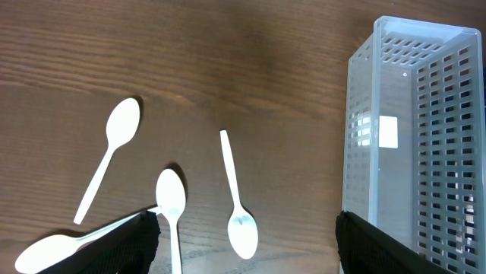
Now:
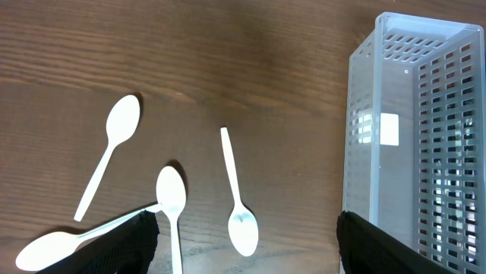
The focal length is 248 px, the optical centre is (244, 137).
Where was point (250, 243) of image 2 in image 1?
[250, 245]
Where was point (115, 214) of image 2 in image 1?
[114, 217]
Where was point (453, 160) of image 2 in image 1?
[452, 162]
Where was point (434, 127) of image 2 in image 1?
[433, 130]
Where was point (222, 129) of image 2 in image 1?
[222, 132]
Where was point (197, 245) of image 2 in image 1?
[197, 248]
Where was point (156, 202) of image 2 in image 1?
[155, 204]
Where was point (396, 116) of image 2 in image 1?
[395, 118]
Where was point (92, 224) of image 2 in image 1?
[91, 227]
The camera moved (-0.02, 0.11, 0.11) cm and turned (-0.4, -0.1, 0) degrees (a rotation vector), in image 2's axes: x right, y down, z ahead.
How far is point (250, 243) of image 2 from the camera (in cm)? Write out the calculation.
Same point in image 1: (250, 245)
Lens distortion: small
Corrected for the turn = (250, 245) rotated by (0.4, 0.1, 0) degrees = (250, 243)
Parallax in x = 250 - 250 = 0 px, too small to triangulate
Depth ≈ 31.8 cm
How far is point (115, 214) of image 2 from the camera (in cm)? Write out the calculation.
Same point in image 1: (114, 217)
Lens distortion: small
Corrected for the turn = (114, 217) rotated by (0.4, 0.1, 0) degrees = (115, 215)
Parallax in y = 215 - 214 = 1 px, too small to triangulate
Depth ≈ 30.9 cm
